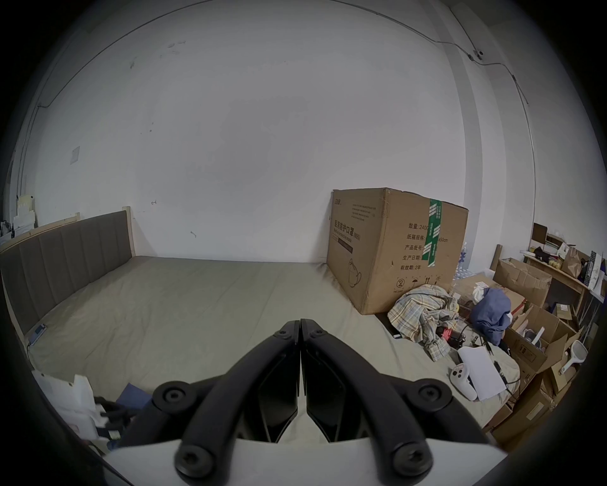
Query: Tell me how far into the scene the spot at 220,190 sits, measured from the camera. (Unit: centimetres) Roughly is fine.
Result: Roughly 103 centimetres.
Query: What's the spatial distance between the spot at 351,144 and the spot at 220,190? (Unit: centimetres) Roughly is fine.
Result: Roughly 91 centimetres.
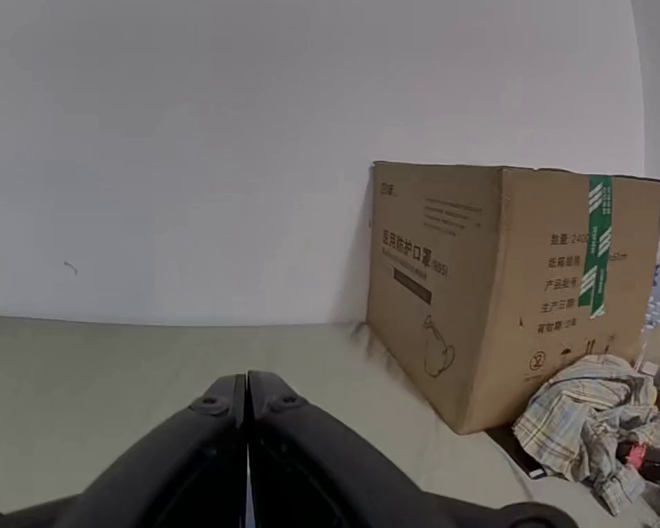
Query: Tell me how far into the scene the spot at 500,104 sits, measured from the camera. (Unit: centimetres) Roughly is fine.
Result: Roughly 123 centimetres.
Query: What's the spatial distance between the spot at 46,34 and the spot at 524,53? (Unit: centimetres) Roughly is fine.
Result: Roughly 162 centimetres.
